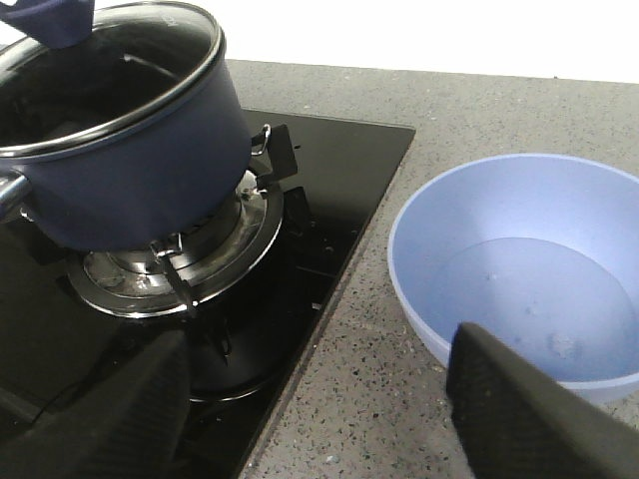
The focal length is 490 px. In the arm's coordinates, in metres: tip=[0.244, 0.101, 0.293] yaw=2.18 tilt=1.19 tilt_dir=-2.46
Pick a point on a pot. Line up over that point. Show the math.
Pot: at (125, 137)
Where the gripper would land: below the picture
Error right in the picture ≈ -0.103 m
Error up in the picture ≈ 0.156 m
Picture right, in the arm's axes = (cos(yaw), sin(yaw)) = (cos(2.18), sin(2.18)) = (-0.572, 0.820)
Picture up, in the arm's axes = (-sin(yaw), cos(yaw)) = (-0.820, -0.572)
Move = error right × picture right + error up × picture up = -0.103 × (-0.572, 0.820) + 0.156 × (-0.820, -0.572) = (-0.069, -0.174) m
New position = tip + move = (0.244, 0.101) + (-0.069, -0.174) = (0.175, -0.073) m
Length of the move = √((-0.069)² + (-0.174)²) = 0.187 m
Lined up before the move (within 0.02 m)? 0.187 ≥ 0.02, so no
